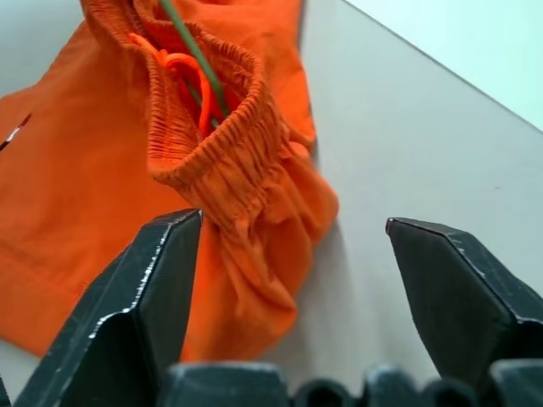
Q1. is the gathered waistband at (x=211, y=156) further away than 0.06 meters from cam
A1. yes

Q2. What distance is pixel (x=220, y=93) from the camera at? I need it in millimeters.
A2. The estimated depth of pixel (x=220, y=93) from the camera is 148 millimeters.

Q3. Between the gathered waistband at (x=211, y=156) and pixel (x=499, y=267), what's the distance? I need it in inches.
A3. Taking depth into account, the gathered waistband at (x=211, y=156) and pixel (x=499, y=267) are 3.0 inches apart.

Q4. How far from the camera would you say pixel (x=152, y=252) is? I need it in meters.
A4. In camera coordinates, pixel (x=152, y=252) has a depth of 0.068 meters.

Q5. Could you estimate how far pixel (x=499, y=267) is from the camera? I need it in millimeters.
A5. The depth of pixel (x=499, y=267) is 67 millimeters.

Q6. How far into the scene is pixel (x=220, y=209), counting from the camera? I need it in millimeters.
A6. The range from the camera to pixel (x=220, y=209) is 112 millimeters.

